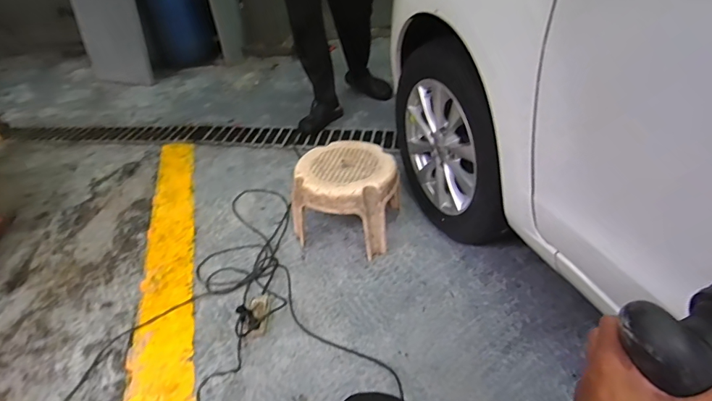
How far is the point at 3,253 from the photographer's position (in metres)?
1.489

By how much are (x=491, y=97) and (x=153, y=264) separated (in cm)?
117.8

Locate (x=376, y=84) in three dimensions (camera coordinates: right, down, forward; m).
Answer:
(0.112, -0.645, 2.309)

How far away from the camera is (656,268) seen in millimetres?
629

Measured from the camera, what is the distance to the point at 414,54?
125.5 centimetres

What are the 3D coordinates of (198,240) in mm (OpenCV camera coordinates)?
(-566, 145, 1485)

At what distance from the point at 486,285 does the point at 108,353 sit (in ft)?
3.517

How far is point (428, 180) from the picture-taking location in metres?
1.459

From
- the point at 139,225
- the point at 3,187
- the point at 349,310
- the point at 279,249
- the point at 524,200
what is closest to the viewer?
the point at 524,200

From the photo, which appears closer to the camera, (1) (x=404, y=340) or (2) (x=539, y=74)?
(2) (x=539, y=74)

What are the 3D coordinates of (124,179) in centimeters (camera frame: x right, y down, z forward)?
(-105.8, -9.4, 187.5)

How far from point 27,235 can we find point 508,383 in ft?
5.735

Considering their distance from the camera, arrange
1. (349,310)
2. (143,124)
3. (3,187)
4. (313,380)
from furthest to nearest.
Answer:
(143,124) → (3,187) → (349,310) → (313,380)

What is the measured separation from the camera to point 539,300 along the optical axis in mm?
1152

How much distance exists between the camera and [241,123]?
2303 mm

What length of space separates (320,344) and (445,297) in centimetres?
37.8

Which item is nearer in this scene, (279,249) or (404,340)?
(404,340)

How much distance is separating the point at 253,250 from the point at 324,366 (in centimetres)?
51.7

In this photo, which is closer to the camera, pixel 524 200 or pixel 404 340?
pixel 524 200

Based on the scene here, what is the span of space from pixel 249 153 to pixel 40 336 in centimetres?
110.5

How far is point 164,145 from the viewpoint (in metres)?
2.123

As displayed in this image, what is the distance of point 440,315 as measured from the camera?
1.146 m

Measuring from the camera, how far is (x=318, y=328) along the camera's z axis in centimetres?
113.6
